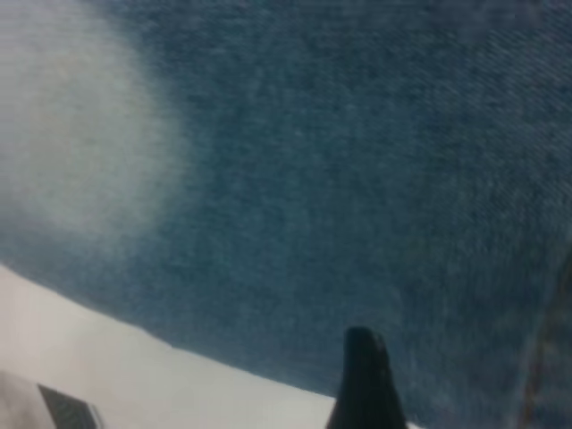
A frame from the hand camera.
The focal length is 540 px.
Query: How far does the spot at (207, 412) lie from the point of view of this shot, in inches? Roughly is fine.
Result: 8 inches.
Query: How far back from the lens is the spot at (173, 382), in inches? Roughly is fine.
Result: 9 inches.
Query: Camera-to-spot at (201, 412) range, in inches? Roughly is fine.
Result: 8 inches.
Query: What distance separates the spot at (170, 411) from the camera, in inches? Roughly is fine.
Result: 9 inches.
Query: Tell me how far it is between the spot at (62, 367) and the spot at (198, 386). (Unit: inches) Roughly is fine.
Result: 4 inches.
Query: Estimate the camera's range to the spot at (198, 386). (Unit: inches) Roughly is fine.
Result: 8 inches.
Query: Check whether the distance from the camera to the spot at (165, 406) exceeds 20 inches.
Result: No.
